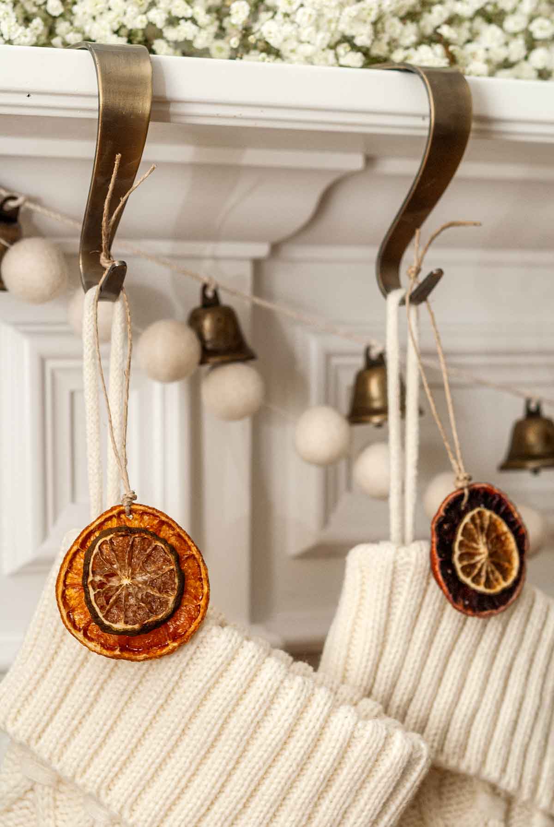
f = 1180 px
(1) Tell which of the brass stocking holder at (113,141) and the brass bell at (219,331) is physically bigger.
Solution: The bigger of the two, the brass bell at (219,331) or the brass stocking holder at (113,141), is the brass stocking holder.
(2) Does the dried citrus slice at (132,585) surpass 4 inches in width?
Solution: no
(3) Can I get the width of the white felt ball at (168,351)? I need it in inches.
Solution: To grasp the white felt ball at (168,351), the gripper must open about 1.2 inches.
(4) Who's farther from the camera here, the white felt ball at (168,351) or the brass stocking holder at (113,141)?
Solution: Of the white felt ball at (168,351) and the brass stocking holder at (113,141), the one sitting further away is the white felt ball.
